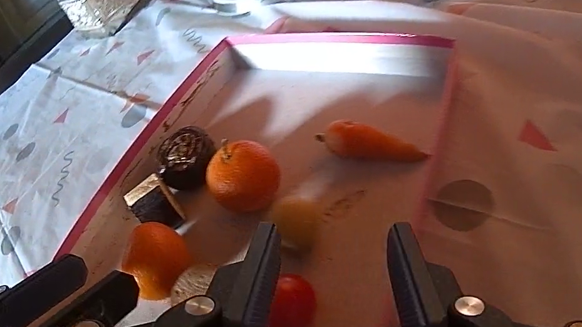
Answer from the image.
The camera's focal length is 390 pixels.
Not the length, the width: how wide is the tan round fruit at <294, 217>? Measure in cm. 2.3
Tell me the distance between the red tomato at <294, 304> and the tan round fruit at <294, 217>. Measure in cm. 4.5
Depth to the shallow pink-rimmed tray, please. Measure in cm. 28.7
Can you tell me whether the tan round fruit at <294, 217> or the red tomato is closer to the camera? red tomato
